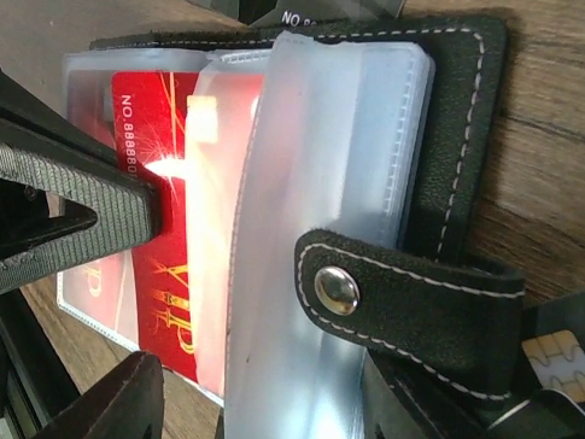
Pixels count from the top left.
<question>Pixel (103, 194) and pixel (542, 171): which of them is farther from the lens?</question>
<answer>pixel (103, 194)</answer>
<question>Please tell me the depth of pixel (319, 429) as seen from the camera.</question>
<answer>100 mm</answer>
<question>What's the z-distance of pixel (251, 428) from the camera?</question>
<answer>100 mm</answer>
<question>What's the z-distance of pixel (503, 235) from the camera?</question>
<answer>85 mm</answer>
